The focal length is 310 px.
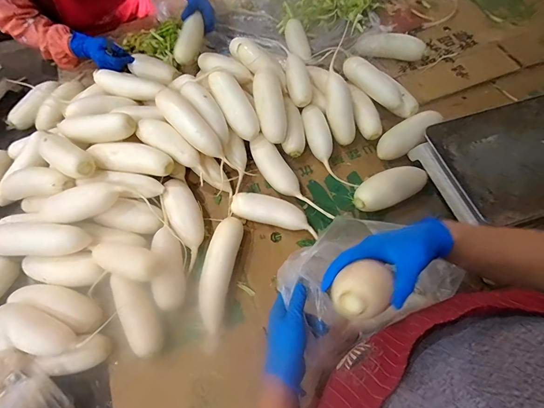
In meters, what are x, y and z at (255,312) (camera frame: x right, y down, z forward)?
(-0.031, 0.208, 0.602)

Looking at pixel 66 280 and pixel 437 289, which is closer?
pixel 437 289

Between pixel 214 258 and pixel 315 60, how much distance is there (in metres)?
0.565

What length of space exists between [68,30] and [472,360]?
3.641 ft

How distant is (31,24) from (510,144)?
1195 mm

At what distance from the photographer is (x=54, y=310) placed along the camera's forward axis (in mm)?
563

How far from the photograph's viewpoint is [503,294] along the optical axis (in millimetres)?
324

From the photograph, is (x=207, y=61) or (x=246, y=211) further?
(x=207, y=61)

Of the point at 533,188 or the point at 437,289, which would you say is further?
the point at 533,188

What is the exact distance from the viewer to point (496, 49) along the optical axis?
0.853 m

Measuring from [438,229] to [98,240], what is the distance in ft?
1.967

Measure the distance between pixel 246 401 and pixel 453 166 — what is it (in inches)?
22.64

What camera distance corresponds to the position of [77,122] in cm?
65.3

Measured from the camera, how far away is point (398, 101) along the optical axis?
73.1cm

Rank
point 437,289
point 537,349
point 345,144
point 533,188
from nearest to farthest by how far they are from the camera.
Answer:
point 537,349 < point 437,289 < point 533,188 < point 345,144

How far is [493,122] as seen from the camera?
64.1 centimetres

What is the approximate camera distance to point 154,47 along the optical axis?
90.6 centimetres

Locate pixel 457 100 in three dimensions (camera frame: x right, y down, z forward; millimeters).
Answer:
(469, -262, 794)

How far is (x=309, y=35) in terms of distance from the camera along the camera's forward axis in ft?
3.141

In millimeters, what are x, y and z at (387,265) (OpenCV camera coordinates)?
(142, 75, 385)

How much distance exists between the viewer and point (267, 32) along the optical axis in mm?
972

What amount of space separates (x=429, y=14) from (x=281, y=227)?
0.801 m

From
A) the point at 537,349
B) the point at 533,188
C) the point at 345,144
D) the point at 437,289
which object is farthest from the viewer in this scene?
the point at 345,144
